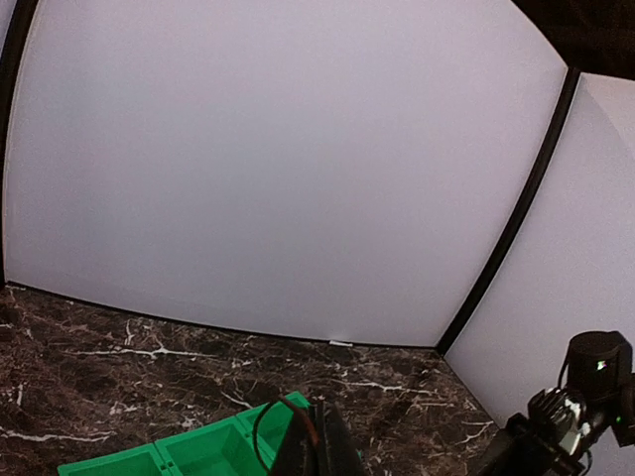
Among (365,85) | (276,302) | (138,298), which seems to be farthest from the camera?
(276,302)

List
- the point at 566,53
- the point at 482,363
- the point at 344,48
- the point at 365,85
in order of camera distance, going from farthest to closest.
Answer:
1. the point at 566,53
2. the point at 482,363
3. the point at 365,85
4. the point at 344,48

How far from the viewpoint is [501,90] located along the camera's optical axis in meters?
0.666

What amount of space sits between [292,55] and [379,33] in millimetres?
173

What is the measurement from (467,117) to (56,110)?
820 millimetres

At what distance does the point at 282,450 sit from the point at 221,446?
1.422ft

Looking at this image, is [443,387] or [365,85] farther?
[443,387]

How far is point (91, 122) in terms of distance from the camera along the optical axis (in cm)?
47.0

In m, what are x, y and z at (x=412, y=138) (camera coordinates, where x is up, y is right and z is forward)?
(0.207, 0.211, 0.658)

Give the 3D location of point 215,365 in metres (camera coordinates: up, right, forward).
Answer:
(-0.233, -0.173, 0.585)

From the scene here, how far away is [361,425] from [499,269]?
0.613 m

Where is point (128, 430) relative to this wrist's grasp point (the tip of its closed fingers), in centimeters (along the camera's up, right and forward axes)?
(-21.7, -25.8, 29.0)

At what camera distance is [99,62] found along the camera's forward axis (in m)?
0.431

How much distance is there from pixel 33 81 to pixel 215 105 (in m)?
0.339

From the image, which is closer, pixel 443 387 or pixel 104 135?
pixel 104 135

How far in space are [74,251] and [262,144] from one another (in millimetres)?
416

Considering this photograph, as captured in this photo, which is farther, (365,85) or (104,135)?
(365,85)

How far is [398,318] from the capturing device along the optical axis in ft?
2.870

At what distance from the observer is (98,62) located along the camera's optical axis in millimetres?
430

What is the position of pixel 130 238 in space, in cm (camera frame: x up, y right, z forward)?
(0.2, -33.4, 57.6)

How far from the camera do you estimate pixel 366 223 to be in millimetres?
716

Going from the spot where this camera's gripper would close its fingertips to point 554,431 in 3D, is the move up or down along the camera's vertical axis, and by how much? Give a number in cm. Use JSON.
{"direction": "down", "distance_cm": 9.0}

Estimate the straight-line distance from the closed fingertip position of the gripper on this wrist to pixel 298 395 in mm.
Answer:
441

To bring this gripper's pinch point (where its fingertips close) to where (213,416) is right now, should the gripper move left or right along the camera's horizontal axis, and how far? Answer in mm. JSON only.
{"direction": "left", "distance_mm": 154}

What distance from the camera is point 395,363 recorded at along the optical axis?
809mm

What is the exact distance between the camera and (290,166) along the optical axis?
613 millimetres

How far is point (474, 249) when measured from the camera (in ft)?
2.817
